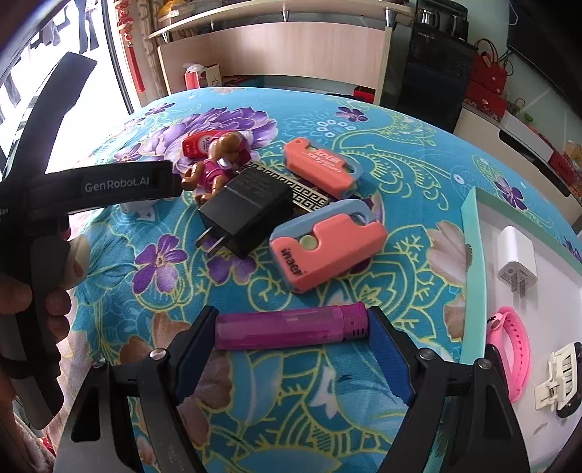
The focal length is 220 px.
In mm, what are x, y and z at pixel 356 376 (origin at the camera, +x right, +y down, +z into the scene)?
(34, 65, 98)

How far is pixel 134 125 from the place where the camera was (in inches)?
11.39

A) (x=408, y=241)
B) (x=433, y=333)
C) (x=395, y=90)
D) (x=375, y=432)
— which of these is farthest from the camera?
(x=395, y=90)

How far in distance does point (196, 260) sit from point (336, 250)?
8.9 centimetres

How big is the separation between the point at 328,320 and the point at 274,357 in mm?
34

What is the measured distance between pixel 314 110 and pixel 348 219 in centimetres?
21.1

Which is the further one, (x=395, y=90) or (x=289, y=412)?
(x=395, y=90)

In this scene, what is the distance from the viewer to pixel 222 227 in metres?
0.125

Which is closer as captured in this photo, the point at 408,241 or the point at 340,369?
the point at 340,369

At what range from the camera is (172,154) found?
214mm

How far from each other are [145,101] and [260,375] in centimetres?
163.7

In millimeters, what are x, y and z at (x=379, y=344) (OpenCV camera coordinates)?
(42, 44, 91)

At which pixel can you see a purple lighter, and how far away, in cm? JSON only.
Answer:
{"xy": [291, 327], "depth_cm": 10.6}

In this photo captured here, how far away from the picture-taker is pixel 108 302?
0.117 meters

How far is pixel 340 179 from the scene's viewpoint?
157mm

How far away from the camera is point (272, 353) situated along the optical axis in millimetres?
107

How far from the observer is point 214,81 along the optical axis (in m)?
1.016

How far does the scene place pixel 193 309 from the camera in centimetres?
12.0
